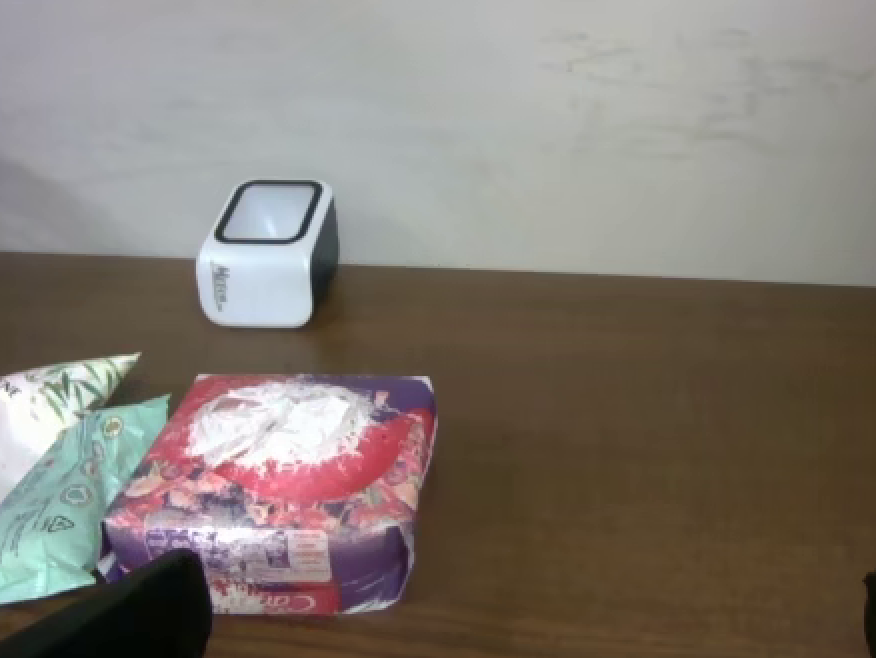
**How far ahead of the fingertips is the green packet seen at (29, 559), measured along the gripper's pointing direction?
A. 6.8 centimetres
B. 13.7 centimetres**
B. 13.7 centimetres

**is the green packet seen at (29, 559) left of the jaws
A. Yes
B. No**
A. Yes

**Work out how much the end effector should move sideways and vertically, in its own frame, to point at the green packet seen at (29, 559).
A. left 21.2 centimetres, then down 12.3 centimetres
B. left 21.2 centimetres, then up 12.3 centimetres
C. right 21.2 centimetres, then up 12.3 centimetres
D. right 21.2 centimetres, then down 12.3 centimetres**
A. left 21.2 centimetres, then down 12.3 centimetres

